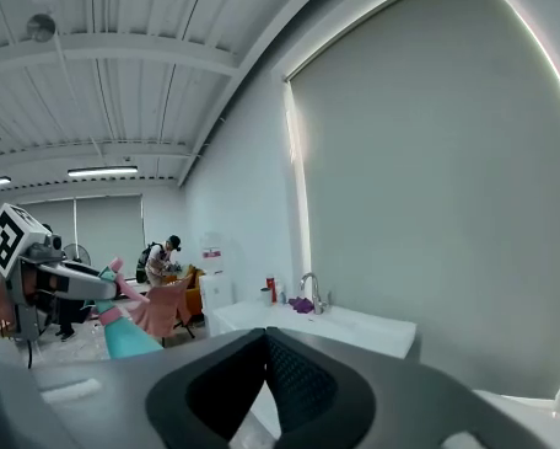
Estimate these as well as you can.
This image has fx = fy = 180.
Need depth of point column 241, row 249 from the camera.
Around 1.87 meters.
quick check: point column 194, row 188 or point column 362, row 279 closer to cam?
Point column 362, row 279.
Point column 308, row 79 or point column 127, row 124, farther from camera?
Point column 127, row 124.
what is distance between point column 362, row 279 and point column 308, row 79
Around 1.45 meters.
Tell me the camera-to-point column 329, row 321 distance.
Around 0.91 meters.
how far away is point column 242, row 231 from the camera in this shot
Around 1.82 meters.
